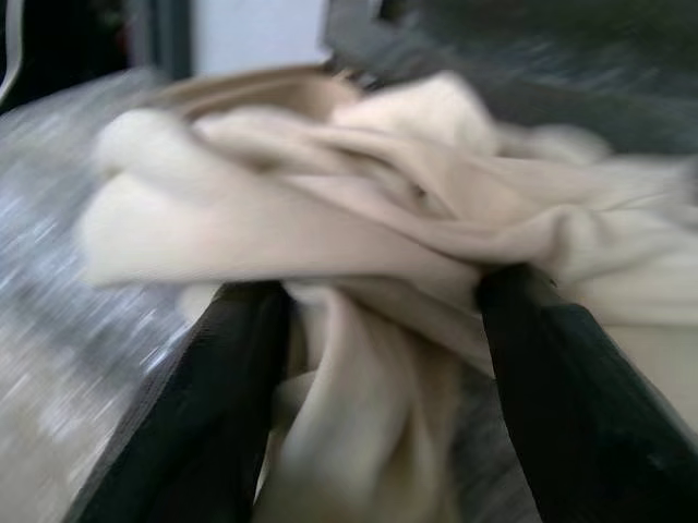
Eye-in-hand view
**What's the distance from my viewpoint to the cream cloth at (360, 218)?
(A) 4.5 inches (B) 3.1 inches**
B

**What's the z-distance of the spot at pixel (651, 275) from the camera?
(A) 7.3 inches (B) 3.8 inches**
B

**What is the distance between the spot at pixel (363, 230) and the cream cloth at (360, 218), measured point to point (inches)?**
0.1 inches

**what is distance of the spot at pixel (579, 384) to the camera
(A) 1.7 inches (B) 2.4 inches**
B

